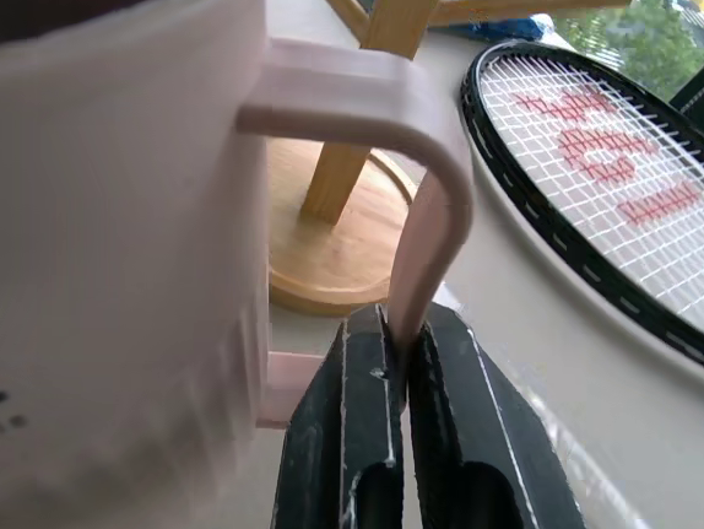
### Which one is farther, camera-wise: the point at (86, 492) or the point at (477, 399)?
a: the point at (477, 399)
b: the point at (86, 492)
b

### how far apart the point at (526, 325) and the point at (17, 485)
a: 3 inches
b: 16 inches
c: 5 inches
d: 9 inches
d

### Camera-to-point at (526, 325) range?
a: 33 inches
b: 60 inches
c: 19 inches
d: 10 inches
d

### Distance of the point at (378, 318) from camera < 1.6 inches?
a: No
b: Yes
a

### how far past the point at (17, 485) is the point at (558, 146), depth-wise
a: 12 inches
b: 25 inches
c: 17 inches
a

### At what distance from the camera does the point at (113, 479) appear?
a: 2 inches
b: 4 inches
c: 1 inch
b

